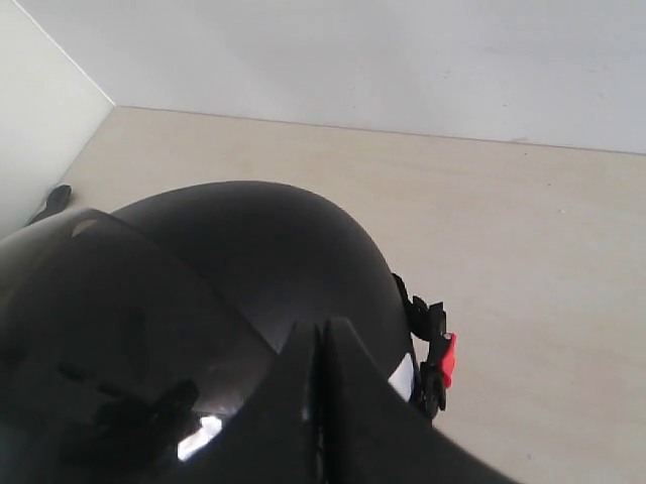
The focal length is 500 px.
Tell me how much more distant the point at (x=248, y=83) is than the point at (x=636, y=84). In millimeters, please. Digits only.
305

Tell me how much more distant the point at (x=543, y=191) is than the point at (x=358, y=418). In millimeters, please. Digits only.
525

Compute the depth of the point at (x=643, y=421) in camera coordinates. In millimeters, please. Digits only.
439

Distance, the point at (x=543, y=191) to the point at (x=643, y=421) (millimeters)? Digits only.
267

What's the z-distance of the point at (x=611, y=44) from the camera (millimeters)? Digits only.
475

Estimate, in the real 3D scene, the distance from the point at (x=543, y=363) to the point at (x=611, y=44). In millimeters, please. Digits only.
313

